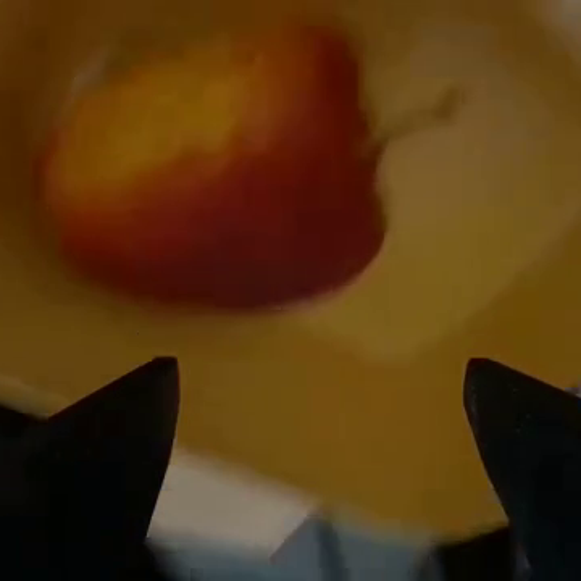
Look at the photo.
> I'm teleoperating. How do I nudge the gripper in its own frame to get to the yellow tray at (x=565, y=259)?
I'd say 9 centimeters to the right, 0 centimeters up and 8 centimeters forward.
